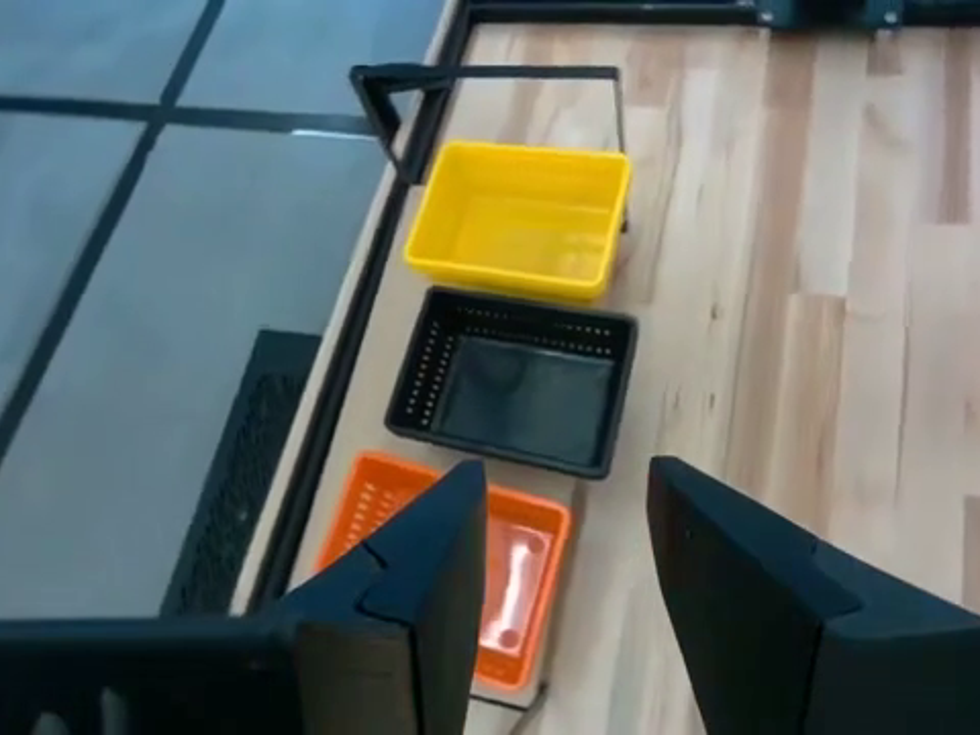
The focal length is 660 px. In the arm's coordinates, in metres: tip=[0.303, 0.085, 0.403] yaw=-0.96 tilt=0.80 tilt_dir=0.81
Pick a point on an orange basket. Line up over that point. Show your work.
Orange basket: pixel (527, 529)
Where the gripper would land: (631, 634)
Error right in the picture ≈ -0.068 m
Error up in the picture ≈ 0.068 m
Picture right, in the arm's axes = (cos(yaw), sin(yaw)) = (cos(-0.96), sin(-0.96)) = (0.574, -0.819)
Picture up, in the arm's axes = (-sin(yaw), cos(yaw)) = (0.819, 0.574)
Move = error right × picture right + error up × picture up = -0.068 × (0.574, -0.819) + 0.068 × (0.819, 0.574) = (0.017, 0.095) m
Target = tip + move = (0.303, 0.085) + (0.017, 0.095) = (0.320, 0.180) m
Distance to move = √(0.017² + 0.095²) = 0.097 m
Already lined up (within 0.02 m)? 0.097 ≥ 0.02, so no
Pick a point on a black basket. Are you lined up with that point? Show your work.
Black basket: pixel (513, 376)
Where the gripper would land: (631, 634)
Error right in the picture ≈ -0.075 m
Error up in the picture ≈ 0.186 m
Picture right, in the arm's axes = (cos(yaw), sin(yaw)) = (cos(-0.96), sin(-0.96)) = (0.574, -0.819)
Picture up, in the arm's axes = (-sin(yaw), cos(yaw)) = (0.819, 0.574)
Move = error right × picture right + error up × picture up = -0.075 × (0.574, -0.819) + 0.186 × (0.819, 0.574) = (0.109, 0.168) m
Target = tip + move = (0.303, 0.085) + (0.109, 0.168) = (0.412, 0.253) m
Distance to move = √(0.109² + 0.168²) = 0.200 m
Lined up (within 0.02 m)? 0.200 ≥ 0.02, so no
